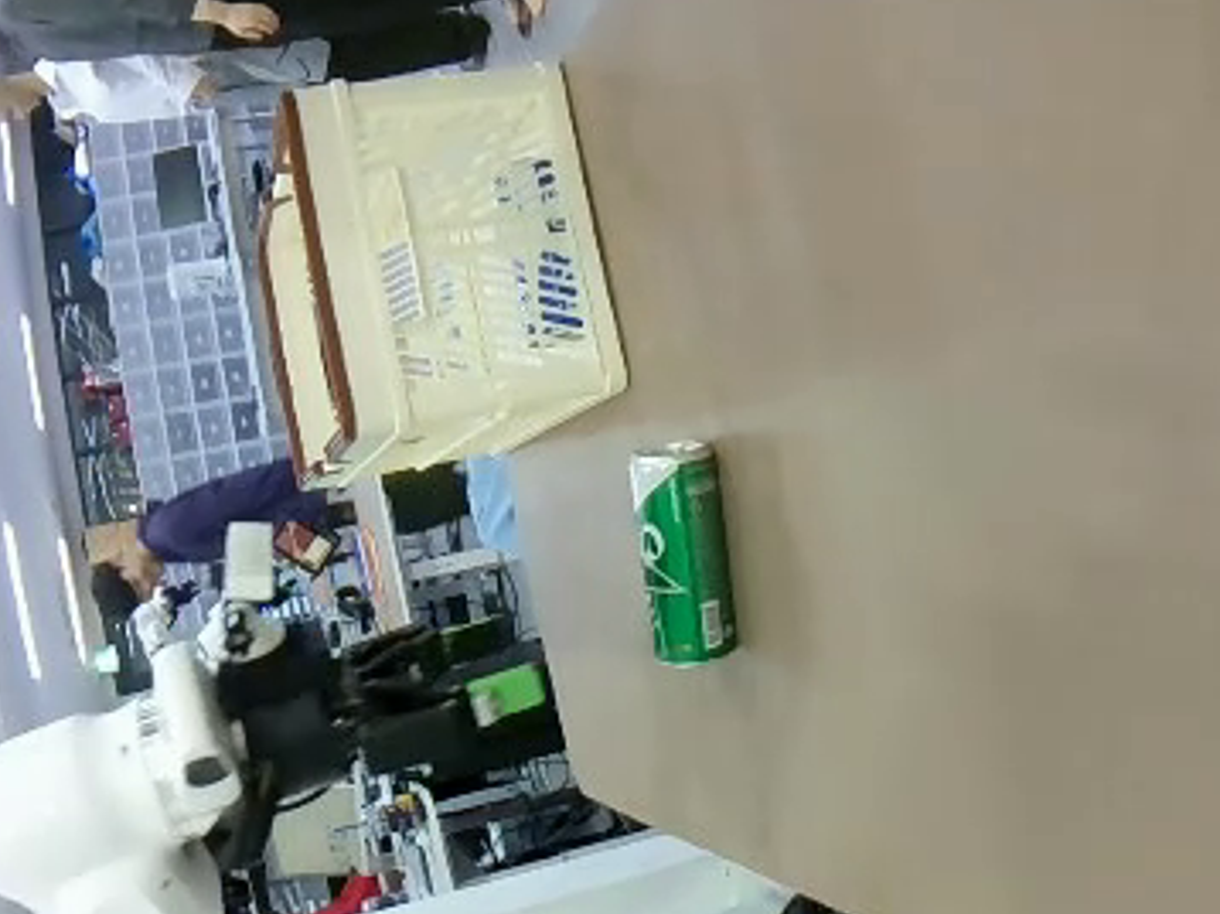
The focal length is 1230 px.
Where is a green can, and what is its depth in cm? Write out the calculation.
Position in the image: (683, 554)
Edge pixels: (671, 444), (697, 665)
Apparent size = √((697 - 671)² + (665 - 444)²) = 223 px
Real size ≈ 13.3 cm
Depth = focal length × real size / apparent size = 1230 × 13.3 / 223 = 73.4 cm
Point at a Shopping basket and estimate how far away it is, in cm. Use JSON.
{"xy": [451, 260], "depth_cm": 79.5}
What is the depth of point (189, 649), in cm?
62.7
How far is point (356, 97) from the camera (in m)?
0.765
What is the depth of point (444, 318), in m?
0.795
